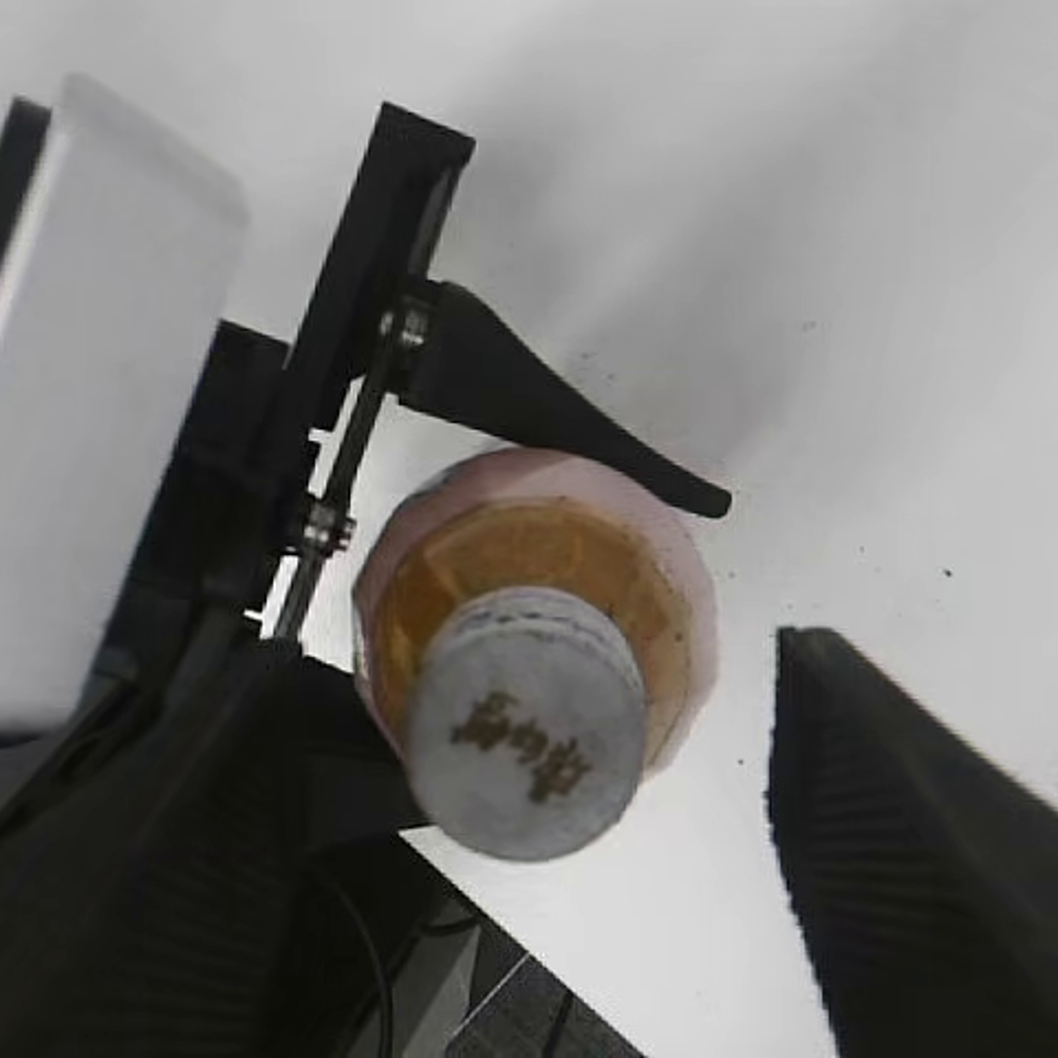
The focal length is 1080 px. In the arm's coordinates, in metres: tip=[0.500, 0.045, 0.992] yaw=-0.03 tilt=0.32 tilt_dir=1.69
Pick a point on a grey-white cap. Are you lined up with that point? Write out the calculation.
Grey-white cap: pixel (527, 710)
Where the gripper would land: (545, 689)
Offset right in the image ≈ -0.003 m
Offset up in the image ≈ -0.003 m
Image right, in the arm's axes = (cos(yaw), sin(yaw)) = (cos(-0.03), sin(-0.03)) = (1.000, -0.030)
Image up, in the arm's axes = (-sin(yaw), cos(yaw)) = (0.030, 1.000)
Move = offset right × image right + offset up × image up = -0.003 × (1.000, -0.030) + (-0.003) × (0.030, 1.000) = (-0.003, -0.003) m
Target = tip + move = (0.500, 0.045) + (-0.003, -0.003) = (0.497, 0.042) m
Distance to move = √((-0.003)² + (-0.003)²) = 0.004 m
Lined up (within 0.02 m)? 0.004 < 0.02, so yes
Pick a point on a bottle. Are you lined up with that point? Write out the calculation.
Bottle: pixel (536, 596)
Where the gripper would land: (545, 689)
Offset right in the image ≈ -0.002 m
Offset up in the image ≈ 0.008 m
Image right, in the arm's axes = (cos(yaw), sin(yaw)) = (cos(-0.03), sin(-0.03)) = (1.000, -0.030)
Image up, in the arm's axes = (-sin(yaw), cos(yaw)) = (0.030, 1.000)
Move = offset right × image right + offset up × image up = -0.002 × (1.000, -0.030) + 0.008 × (0.030, 1.000) = (-0.002, 0.008) m
Target = tip + move = (0.500, 0.045) + (-0.002, 0.008) = (0.498, 0.053) m
Distance to move = √((-0.002)² + 0.008²) = 0.008 m
Lined up (within 0.02 m)? 0.008 < 0.02, so yes
